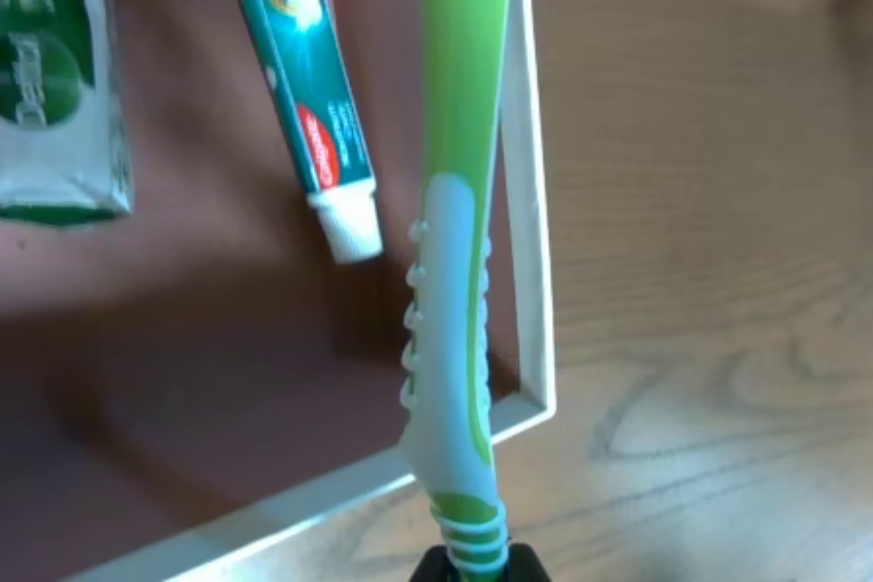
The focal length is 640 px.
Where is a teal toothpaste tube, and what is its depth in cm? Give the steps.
Position in the image: (315, 127)
Endpoints: (285, 135), (358, 115)
Size in pixels = sqrt((358 - 285)^2 + (135 - 115)^2) = 76 px
Actual size: about 2.2 cm
Depth = focal length * actual size / size in pixels = 640 * 2.2 / 76 = 18.5 cm
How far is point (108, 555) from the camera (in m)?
0.192
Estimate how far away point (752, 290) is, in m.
0.361
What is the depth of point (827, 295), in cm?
41.0
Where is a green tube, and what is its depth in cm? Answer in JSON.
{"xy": [41, 108], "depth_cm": 11.4}
